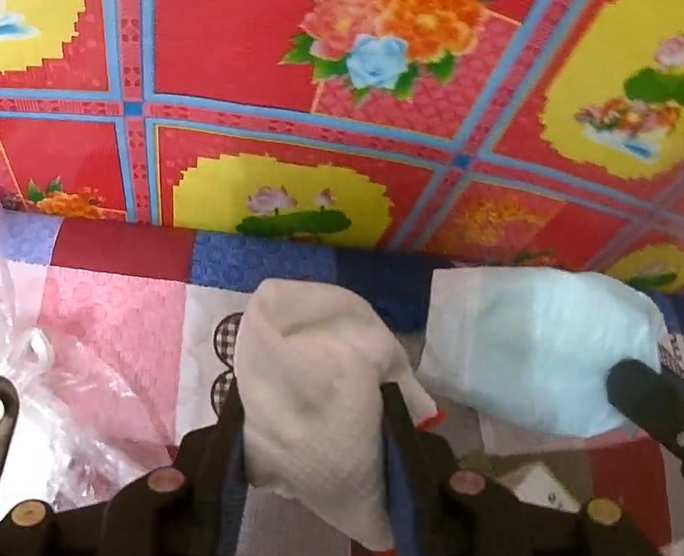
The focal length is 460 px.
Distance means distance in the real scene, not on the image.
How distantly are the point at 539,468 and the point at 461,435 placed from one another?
5.3cm

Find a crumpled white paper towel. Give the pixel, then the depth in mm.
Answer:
(310,401), 96 mm

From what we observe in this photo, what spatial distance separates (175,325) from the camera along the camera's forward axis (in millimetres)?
205

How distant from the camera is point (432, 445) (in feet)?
0.307

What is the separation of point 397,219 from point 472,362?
4.76 inches

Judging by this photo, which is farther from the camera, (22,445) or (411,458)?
(22,445)

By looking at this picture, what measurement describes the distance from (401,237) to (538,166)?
86 millimetres

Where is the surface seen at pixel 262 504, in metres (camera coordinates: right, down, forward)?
(-0.033, 0.096, 0.176)

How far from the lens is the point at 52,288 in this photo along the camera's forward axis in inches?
7.62

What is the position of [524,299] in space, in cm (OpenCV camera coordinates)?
(6.0, 0.7, 14.2)

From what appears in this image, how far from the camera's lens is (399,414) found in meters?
0.102

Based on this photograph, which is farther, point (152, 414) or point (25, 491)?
point (152, 414)

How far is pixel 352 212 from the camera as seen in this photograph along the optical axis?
23.7 cm

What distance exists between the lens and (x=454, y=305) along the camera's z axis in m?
0.141

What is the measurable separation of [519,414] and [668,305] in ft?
0.929

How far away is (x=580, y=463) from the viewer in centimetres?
22.5

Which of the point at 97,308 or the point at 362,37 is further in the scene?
the point at 97,308

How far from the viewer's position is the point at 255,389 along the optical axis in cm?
9.4
